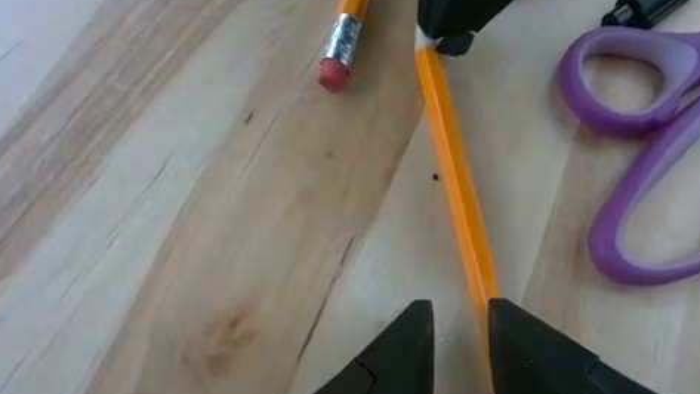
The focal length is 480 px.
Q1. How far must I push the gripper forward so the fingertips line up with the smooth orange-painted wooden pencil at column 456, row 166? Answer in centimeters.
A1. 2.9 cm

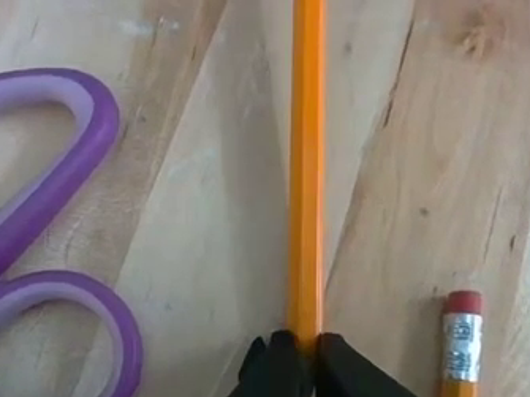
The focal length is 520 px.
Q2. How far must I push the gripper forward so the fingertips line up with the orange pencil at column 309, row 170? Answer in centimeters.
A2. 1.7 cm

